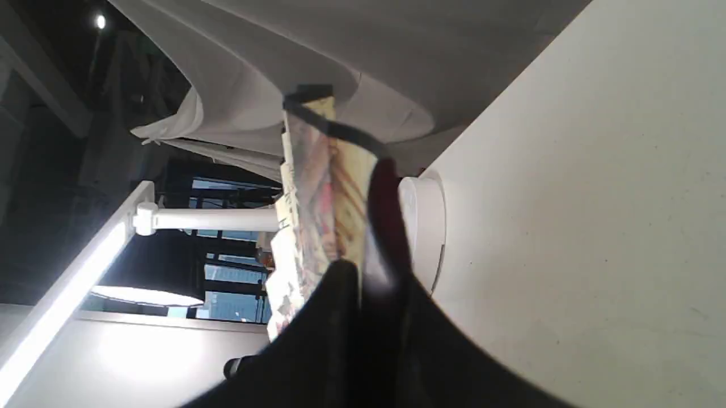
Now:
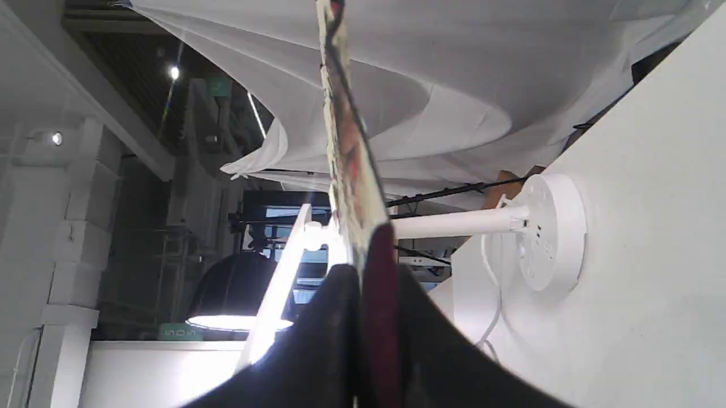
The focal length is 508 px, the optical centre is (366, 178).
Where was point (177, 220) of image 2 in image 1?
[90, 181]
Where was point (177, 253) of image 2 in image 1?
[87, 216]
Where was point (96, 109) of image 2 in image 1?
[6, 50]
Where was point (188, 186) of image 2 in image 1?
[105, 146]
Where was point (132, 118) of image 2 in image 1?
[47, 65]
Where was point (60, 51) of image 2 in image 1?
out of view
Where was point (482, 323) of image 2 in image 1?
hidden
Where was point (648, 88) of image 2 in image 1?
[509, 98]
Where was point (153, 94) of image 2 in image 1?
[73, 43]
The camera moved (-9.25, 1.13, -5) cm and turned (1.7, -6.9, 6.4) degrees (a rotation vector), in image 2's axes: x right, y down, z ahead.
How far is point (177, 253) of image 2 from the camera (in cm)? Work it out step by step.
Same point in image 1: (87, 216)
Lens distortion: small
Without the rotation = (87, 216) rotated by (-1.7, 6.9, -6.4) degrees = (167, 255)
Parallax in x = 167 − 177 = -10 px
Pixels from centre = 167 − 366 = -199 px
Depth = (focal length × move right − pixels from centre × move ahead) / parallax = (508 × (-9.25) − (-199) × (-5)) / (-10) = (-4699 − 995) / (-10) = -5694 / (-10) = 569.4 cm
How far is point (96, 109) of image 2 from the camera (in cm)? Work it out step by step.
Same point in image 1: (6, 50)
Lens distortion: small
Without the rotation = (6, 50) rotated by (-1.7, 6.9, -6.4) degrees = (83, 109)
Parallax in x = 83 − 96 = -13 px
Pixels from centre = 83 − 366 = -283 px
Depth = (focal length × move right − pixels from centre × move ahead) / parallax = (508 × (-9.25) − (-283) × (-5)) / (-13) = (-4699 − 1415) / (-13) = -6114 / (-13) = 470.3 cm
